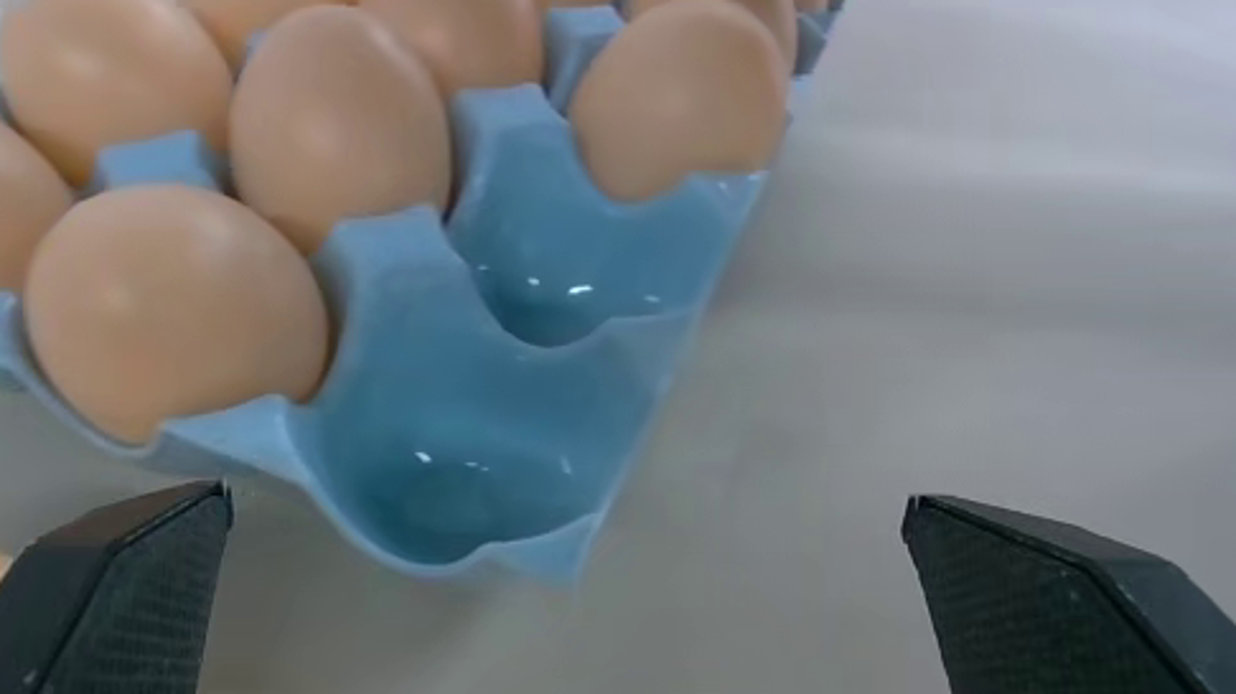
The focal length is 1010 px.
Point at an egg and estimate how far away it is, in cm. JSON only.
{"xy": [108, 62], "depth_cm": 17.0}
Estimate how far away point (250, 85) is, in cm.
16.5
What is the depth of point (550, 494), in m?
0.150
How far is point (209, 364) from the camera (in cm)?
13.2
